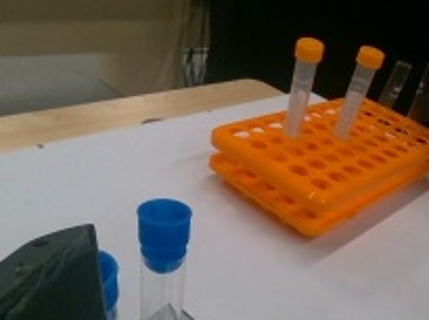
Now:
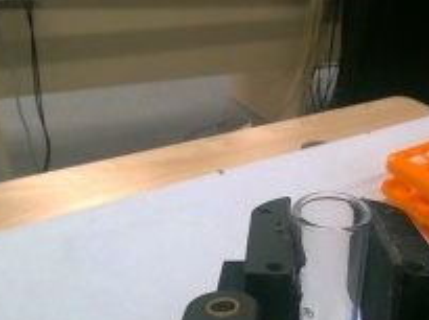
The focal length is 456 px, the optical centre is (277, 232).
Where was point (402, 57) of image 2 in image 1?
[269, 45]
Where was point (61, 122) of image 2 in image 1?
out of view
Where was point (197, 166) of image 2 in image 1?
[18, 141]
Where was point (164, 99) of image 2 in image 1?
[21, 77]
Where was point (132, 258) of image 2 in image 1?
out of view
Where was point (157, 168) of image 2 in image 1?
out of view
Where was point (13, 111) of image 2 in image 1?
out of view
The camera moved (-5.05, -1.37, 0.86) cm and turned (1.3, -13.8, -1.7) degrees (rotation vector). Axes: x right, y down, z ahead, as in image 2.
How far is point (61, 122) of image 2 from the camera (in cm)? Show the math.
In image 1: out of view, so can't triangulate
Depth ≈ 191.6 cm
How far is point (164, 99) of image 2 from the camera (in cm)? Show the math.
In image 1: (21, 77)
Lens distortion: small
With the camera's turn undone = (21, 77) rotated by (-1.3, 13.8, 1.7) degrees = (156, 97)
Parallax in x = 156 - 164 = -8 px, too small to triangulate
Depth ≈ 223.5 cm
